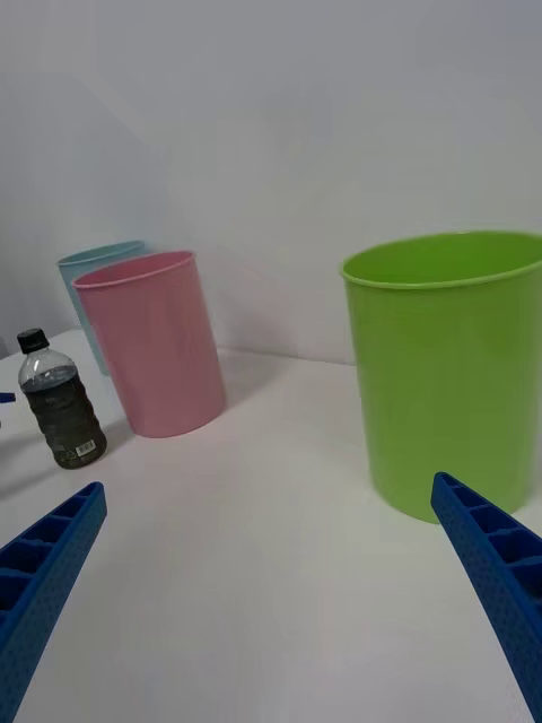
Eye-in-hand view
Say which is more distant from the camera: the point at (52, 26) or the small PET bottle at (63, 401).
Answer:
the point at (52, 26)
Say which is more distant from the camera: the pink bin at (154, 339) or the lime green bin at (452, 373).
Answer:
the pink bin
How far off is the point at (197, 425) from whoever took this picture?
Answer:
0.582m
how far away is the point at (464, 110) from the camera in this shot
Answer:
0.418m
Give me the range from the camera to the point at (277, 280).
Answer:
0.664m
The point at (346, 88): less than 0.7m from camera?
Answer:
yes
